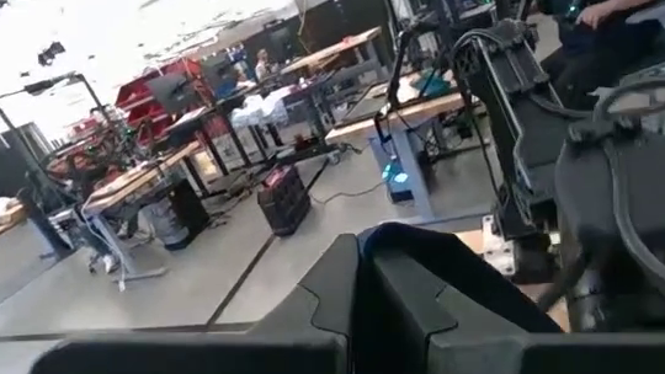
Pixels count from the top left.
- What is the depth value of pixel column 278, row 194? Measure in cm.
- 352cm
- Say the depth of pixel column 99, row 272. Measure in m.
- 4.61m
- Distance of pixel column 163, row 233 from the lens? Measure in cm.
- 430cm
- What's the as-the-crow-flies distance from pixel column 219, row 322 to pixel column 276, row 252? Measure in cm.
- 77cm
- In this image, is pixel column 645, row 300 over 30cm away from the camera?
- no
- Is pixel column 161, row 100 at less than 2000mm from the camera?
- no
